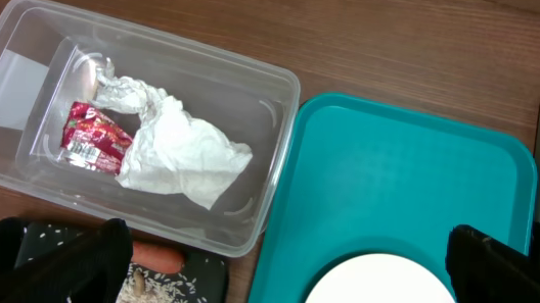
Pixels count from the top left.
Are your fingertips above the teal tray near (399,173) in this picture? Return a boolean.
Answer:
False.
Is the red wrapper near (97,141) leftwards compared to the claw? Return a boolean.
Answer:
True
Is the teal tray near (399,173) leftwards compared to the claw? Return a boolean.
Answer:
False
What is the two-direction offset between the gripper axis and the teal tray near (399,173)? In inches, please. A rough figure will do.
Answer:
It's 5 in right and 7 in down.
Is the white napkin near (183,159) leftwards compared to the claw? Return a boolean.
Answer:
True
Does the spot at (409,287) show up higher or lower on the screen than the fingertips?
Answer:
The spot at (409,287) is lower in the frame.
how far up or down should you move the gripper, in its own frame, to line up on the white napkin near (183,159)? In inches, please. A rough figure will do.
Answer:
Move 5 in down.
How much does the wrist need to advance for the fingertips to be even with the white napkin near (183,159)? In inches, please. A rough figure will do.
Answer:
10 in from the fingertips.
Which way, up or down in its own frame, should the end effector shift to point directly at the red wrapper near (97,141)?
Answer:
The gripper should go down.
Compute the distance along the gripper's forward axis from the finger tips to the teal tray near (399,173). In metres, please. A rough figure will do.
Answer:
The teal tray near (399,173): 0.27 m.
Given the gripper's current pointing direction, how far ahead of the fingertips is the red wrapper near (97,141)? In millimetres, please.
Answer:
About 260 mm.
